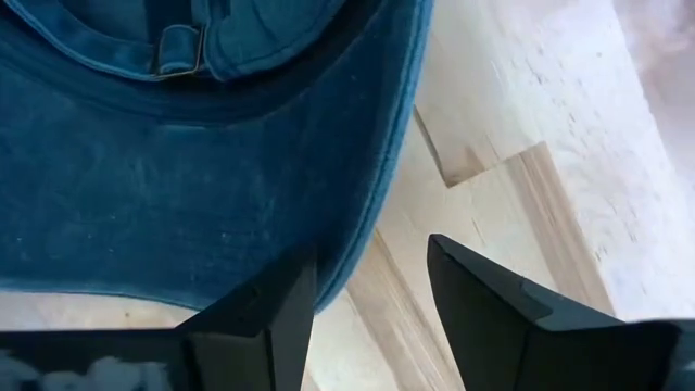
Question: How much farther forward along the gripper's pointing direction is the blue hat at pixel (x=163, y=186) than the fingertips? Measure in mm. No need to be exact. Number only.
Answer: 36

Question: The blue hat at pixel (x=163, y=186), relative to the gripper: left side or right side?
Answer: left

